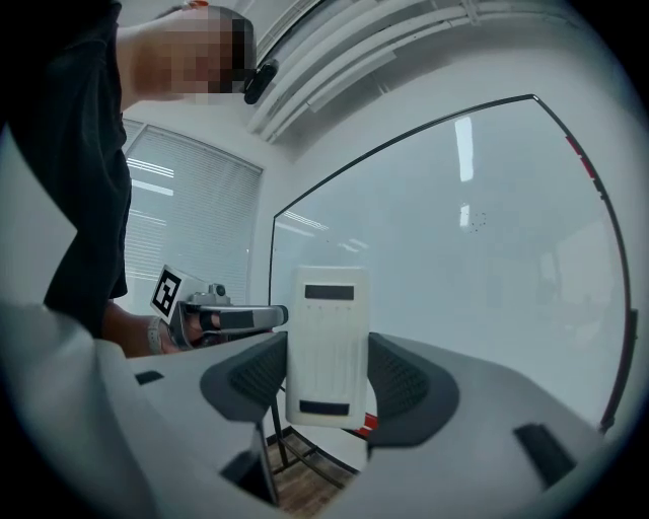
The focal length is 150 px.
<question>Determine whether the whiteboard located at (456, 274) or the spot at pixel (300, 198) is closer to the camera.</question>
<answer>The whiteboard located at (456, 274)</answer>
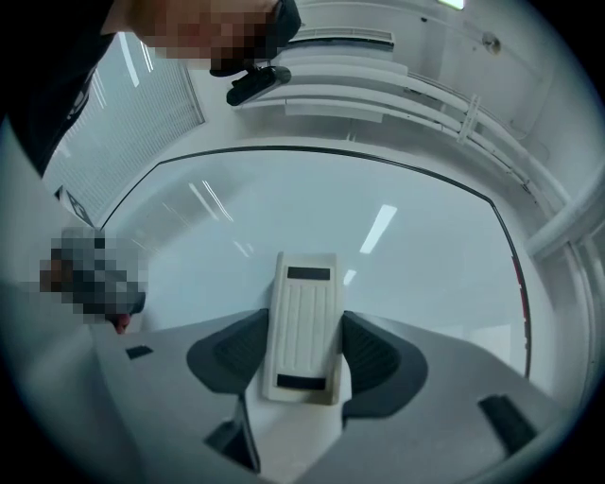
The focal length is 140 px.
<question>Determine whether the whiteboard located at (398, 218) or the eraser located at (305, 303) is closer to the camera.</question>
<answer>The eraser</answer>
